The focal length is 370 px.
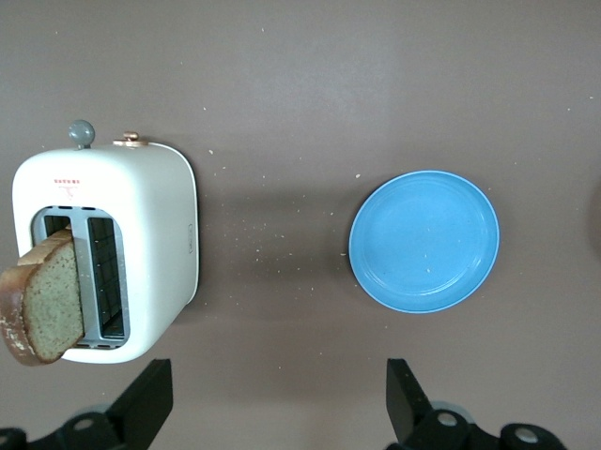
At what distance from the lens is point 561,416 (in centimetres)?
57.3

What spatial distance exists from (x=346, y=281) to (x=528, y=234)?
260 mm

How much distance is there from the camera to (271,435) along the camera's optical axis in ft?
1.951

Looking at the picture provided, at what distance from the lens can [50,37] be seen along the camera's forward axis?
0.448m

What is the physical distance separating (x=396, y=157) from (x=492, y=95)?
14.0 centimetres

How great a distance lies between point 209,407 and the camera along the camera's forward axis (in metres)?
0.583

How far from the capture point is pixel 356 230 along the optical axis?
1.597 feet

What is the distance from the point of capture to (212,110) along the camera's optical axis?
467 millimetres

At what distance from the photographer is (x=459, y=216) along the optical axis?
0.487 meters

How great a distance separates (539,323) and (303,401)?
1.235ft

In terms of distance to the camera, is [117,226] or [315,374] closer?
[117,226]

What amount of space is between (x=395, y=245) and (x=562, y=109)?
0.888 feet

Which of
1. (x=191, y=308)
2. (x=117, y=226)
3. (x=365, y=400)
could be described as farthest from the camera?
(x=365, y=400)

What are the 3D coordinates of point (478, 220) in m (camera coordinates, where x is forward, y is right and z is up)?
(0.484, 0.234, 0.011)

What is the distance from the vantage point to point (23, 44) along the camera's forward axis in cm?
45.1

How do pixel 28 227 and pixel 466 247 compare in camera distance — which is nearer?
pixel 28 227

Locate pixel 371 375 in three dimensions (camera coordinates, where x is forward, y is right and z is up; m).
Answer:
(0.562, 0.105, -0.227)

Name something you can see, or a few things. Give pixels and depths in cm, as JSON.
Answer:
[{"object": "toaster", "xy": [150, 234], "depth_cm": 35.8}, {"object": "brown table", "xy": [282, 253], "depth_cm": 51.4}]
